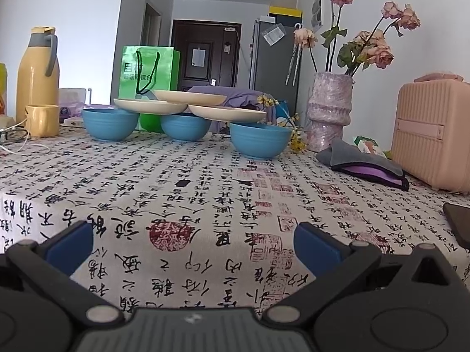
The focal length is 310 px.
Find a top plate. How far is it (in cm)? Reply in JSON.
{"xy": [190, 98], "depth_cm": 74.6}
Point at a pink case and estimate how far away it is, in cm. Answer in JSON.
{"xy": [444, 134], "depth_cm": 46.0}
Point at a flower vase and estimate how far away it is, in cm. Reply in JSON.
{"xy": [329, 111], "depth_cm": 81.9}
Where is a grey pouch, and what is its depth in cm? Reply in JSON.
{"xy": [362, 161], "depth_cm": 56.6}
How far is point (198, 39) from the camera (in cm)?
507.3
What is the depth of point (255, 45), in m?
3.301
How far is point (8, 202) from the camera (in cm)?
31.7
